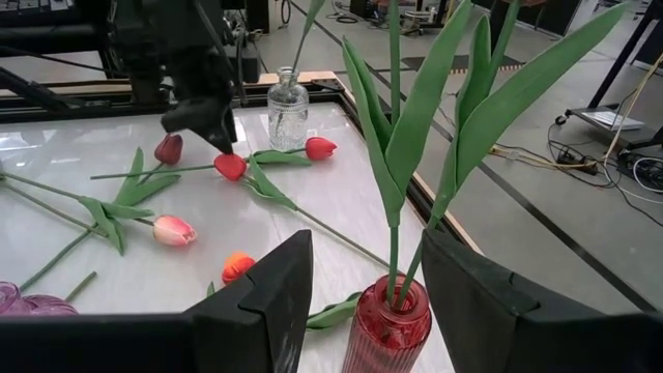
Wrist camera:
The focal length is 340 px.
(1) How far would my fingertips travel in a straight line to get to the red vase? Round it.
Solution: approximately 12 cm
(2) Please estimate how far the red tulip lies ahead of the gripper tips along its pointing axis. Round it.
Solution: approximately 36 cm
